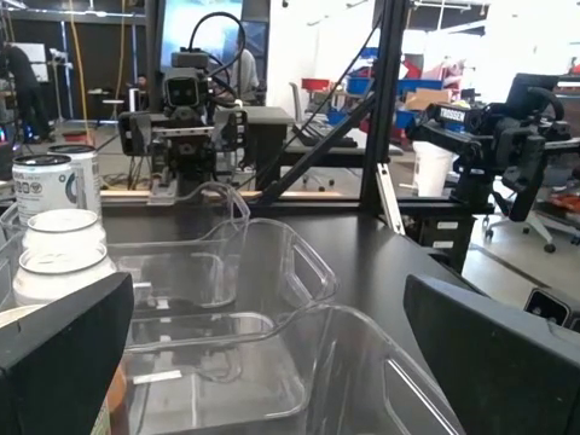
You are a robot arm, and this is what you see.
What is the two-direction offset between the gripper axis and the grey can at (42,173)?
20.2cm left / 2.9cm down
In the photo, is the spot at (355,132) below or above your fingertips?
above
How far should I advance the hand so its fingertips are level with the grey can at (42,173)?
27.1cm
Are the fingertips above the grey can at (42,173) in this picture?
no
